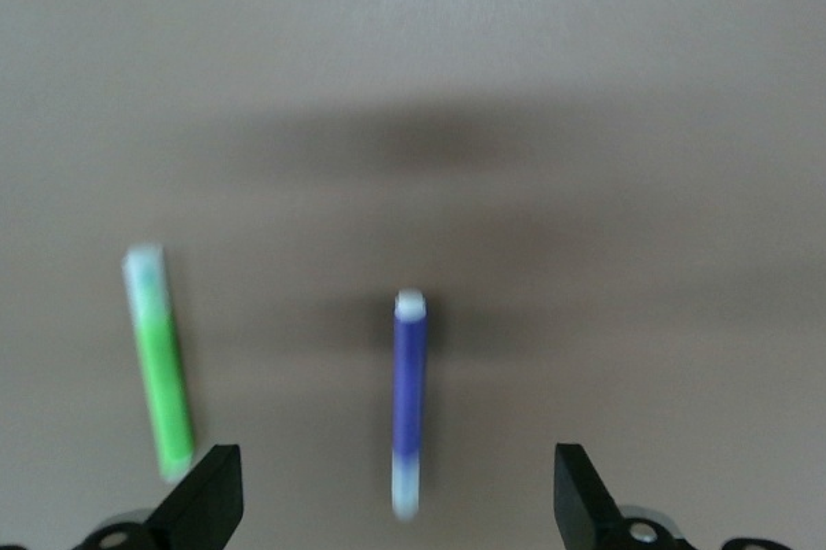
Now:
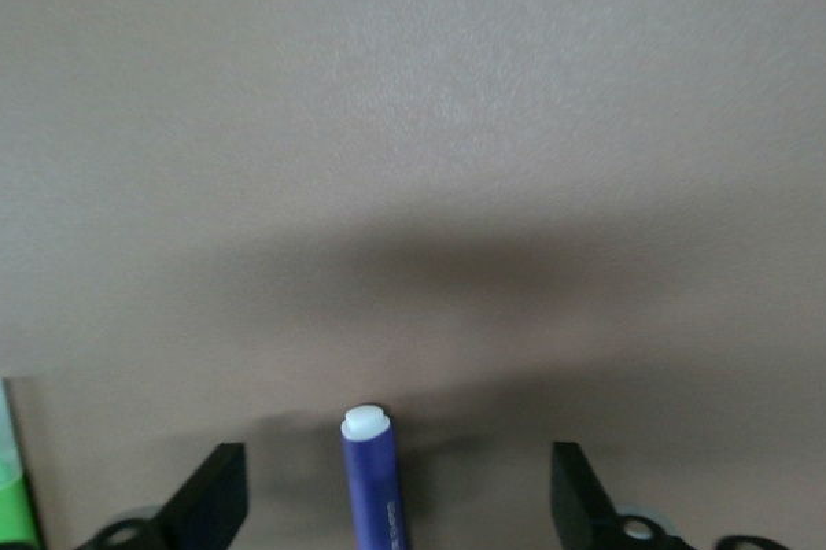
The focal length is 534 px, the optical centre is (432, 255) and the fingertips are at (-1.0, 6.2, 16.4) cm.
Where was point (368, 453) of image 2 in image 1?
[411, 332]
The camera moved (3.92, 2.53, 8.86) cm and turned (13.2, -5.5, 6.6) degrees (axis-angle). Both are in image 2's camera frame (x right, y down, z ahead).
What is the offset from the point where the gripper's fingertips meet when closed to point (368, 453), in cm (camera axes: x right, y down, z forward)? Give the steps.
Match in image 1: (411, 332)
Lens distortion: small
Without the rotation = (411, 332) rotated by (-13.2, 5.5, -6.6) degrees = (480, 463)
Parallax in x = 480 - 368 = 112 px
Pixels from centre = 480 - 432 = 48 px
Depth = (focal length * move right - pixels from centre * move ahead) / parallax = (534 * 3.92 - 48 * 8.86) / 112 = (2093.28 - 425.28) / 112 = 1668 / 112 = 14.9 cm
Right of the camera = (x - centre x) * depth / focal length = (368 - 432) * 14.9 / 534 = -1.8 cm
Down from the camera = (y - centre y) * depth / focal length = (453 - 255) * 14.9 / 534 = 5.5 cm
Offset = (right, down, depth) - fingertips = (-1.8, 5.5, 14.9) - (-1.0, 6.2, 16.4) = (-0.8, -0.7, -1.5) cm
Would the fingertips close on that exact spot? yes
